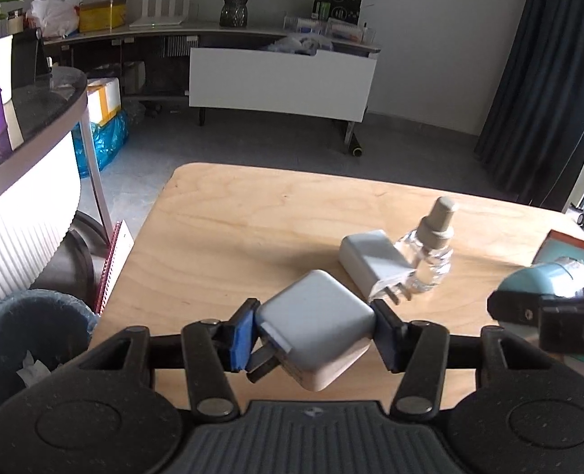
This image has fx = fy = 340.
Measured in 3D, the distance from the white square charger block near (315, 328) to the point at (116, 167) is 113.8 centimeters.
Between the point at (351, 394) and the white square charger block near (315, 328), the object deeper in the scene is the point at (351, 394).
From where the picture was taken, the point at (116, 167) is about 104.0 centimeters away.
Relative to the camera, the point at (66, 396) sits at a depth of 5.6 centimeters.
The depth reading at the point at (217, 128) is 132.9 centimeters.
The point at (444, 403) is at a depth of 18.2 centimeters.
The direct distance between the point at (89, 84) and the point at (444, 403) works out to 130.2 centimeters.
